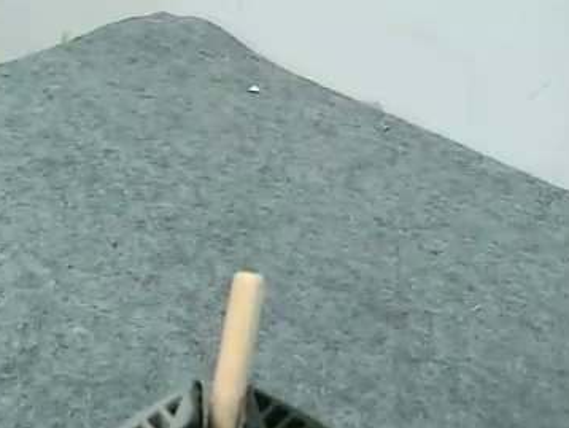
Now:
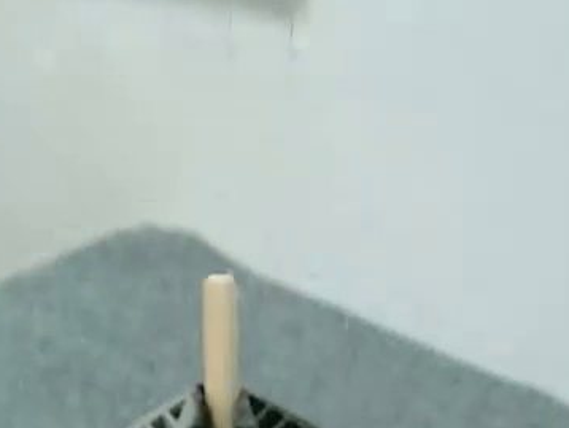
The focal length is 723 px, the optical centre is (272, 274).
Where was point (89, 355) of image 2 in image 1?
[94, 148]
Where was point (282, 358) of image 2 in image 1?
[311, 159]
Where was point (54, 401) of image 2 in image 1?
[55, 195]
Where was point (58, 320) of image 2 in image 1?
[57, 109]
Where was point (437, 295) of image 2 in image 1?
[493, 92]
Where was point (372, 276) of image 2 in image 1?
[418, 70]
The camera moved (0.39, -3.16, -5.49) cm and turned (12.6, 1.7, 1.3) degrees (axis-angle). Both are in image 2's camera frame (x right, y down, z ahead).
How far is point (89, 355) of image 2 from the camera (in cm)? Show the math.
Match in image 1: (94, 148)
Lens distortion: small
Corrected for the turn = (94, 148) rotated by (-12.6, -1.7, -1.3) degrees = (73, 312)
Parallax in y = 312 - 355 = -43 px
Pixels from centre = 312 - 274 = 38 px
Depth = (focal length * move down - pixels from centre * move ahead) / parallax = (723 * (-3.16) - 38 * (-5.49)) / (-43) = (-2284.68 - (-208.62)) / (-43) = -2076.06 / (-43) = 48.3 cm
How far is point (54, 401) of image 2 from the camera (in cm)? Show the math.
Match in image 1: (55, 195)
Lens distortion: small
Corrected for the turn = (55, 195) rotated by (-12.6, -1.7, -1.3) degrees = (31, 360)
Parallax in y = 360 - 401 = -41 px
Pixels from centre = 360 - 274 = 86 px
Depth = (focal length * move down - pixels from centre * move ahead) / parallax = (723 * (-3.16) - 86 * (-5.49)) / (-41) = (-2284.68 - (-472.14)) / (-41) = -1812.54 / (-41) = 44.2 cm
